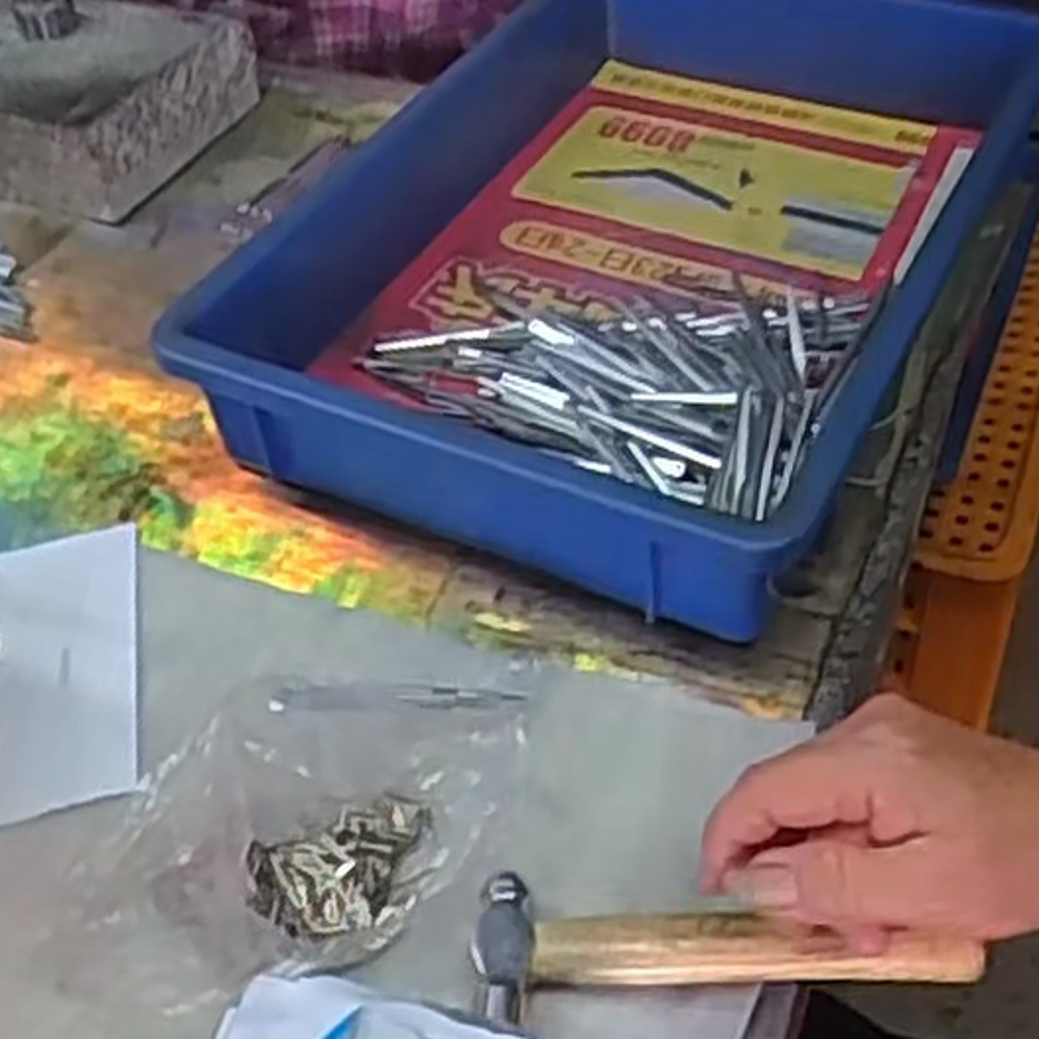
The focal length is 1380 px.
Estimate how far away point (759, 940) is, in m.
0.417
